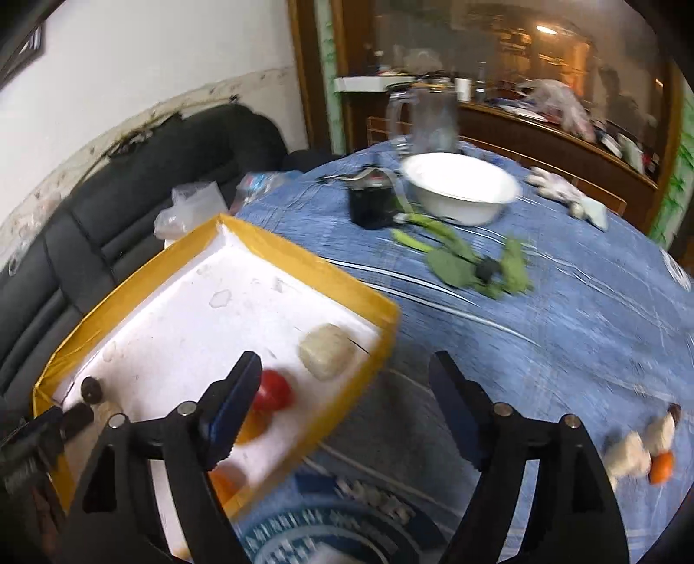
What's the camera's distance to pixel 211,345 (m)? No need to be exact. It's 0.20 meters away.
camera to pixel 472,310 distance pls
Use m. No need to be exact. Maybe 0.20 meters.
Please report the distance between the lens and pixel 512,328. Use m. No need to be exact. 0.19 meters from the camera.
